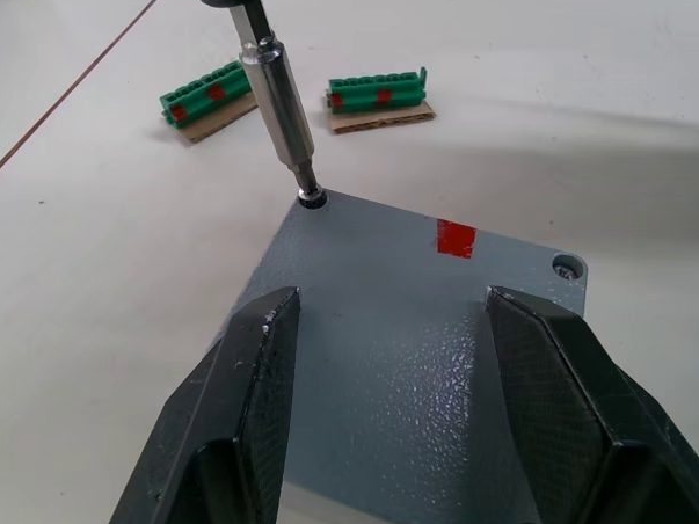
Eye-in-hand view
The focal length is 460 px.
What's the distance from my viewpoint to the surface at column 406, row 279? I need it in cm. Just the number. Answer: 10.3
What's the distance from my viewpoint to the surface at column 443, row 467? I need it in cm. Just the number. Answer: 8.2
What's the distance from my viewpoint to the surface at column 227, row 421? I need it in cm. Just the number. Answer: 5.8
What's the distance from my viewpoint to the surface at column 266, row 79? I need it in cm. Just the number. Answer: 8.5
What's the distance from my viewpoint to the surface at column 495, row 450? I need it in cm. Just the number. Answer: 8.3
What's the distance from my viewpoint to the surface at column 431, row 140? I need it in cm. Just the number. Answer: 21.6
